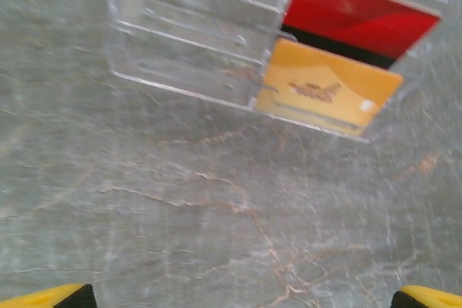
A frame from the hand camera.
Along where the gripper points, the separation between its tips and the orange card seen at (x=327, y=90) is 15 cm.
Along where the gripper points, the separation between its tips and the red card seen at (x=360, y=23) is 14 cm.
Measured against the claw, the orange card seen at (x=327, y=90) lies right.
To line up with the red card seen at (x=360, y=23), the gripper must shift right.
